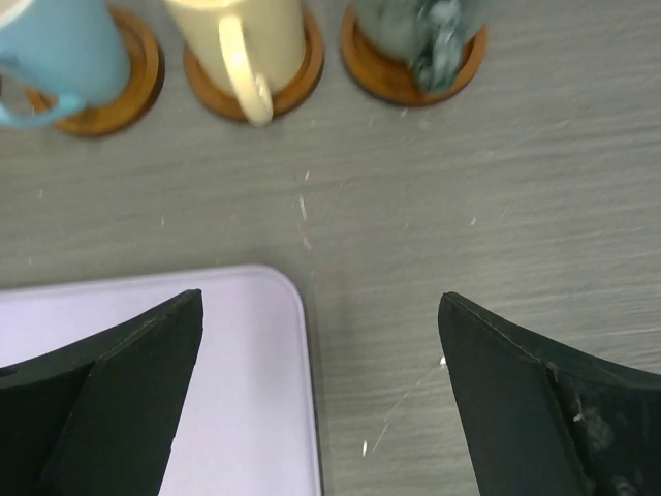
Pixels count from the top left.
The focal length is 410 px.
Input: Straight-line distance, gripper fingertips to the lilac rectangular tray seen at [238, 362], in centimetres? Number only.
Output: 15.4
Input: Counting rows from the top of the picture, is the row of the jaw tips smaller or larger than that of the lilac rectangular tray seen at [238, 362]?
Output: smaller
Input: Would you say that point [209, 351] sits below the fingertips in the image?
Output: yes
